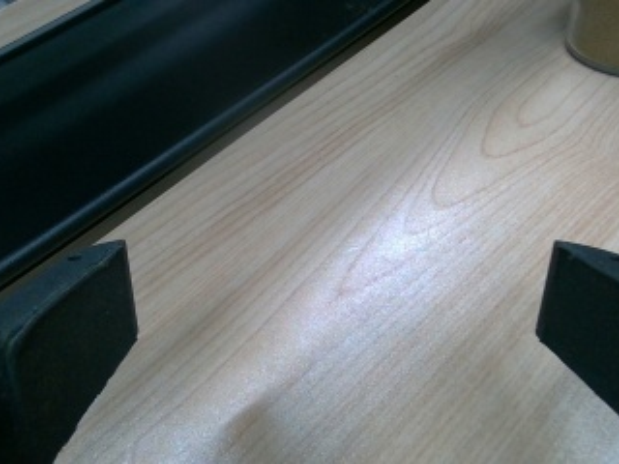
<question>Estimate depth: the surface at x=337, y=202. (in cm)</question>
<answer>approximately 21.0 cm</answer>
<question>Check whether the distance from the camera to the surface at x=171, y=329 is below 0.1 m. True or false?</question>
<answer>false</answer>
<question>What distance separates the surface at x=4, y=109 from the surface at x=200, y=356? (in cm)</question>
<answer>approximately 24.9 cm</answer>
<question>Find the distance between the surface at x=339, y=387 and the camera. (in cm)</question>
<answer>approximately 15.7 cm</answer>
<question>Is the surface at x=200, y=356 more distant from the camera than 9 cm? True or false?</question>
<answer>true</answer>
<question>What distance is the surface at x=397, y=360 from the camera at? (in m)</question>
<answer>approximately 0.160 m</answer>
